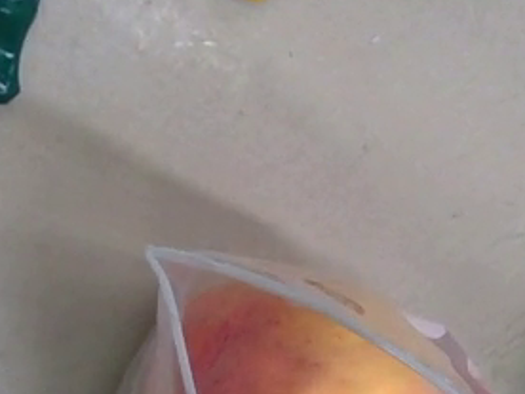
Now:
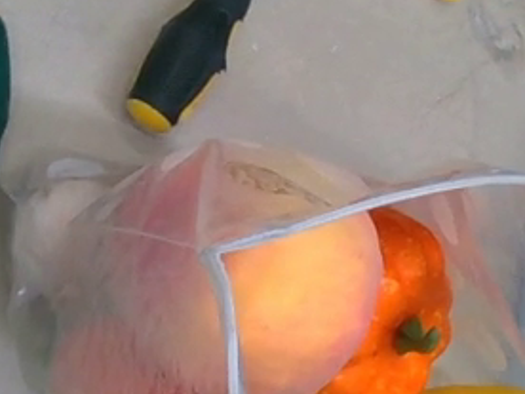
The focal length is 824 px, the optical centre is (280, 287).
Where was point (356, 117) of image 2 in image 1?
[479, 25]
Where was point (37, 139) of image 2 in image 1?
out of view
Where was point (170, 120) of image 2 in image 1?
out of view
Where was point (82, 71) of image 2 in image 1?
out of view
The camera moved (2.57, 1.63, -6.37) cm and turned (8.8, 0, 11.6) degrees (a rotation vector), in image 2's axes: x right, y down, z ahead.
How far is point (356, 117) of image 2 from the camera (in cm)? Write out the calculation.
In image 1: (479, 25)
Lens distortion: small
With the camera's turn undone = (479, 25) rotated by (-8.8, 0, -11.6) degrees = (429, 125)
Parallax in x = 429 - 356 = 73 px
Pixels from centre = 429 - 280 = 149 px
Depth = (focal length * move right - pixels from centre * move ahead) / parallax = (824 * 2.57 - 149 * (-6.37)) / 73 = (2117.68 - (-949.13)) / 73 = 3066.81 / 73 = 42.0 cm
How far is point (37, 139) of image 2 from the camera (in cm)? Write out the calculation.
In image 1: out of view, so can't triangulate
Depth by eye: about 33.3 cm
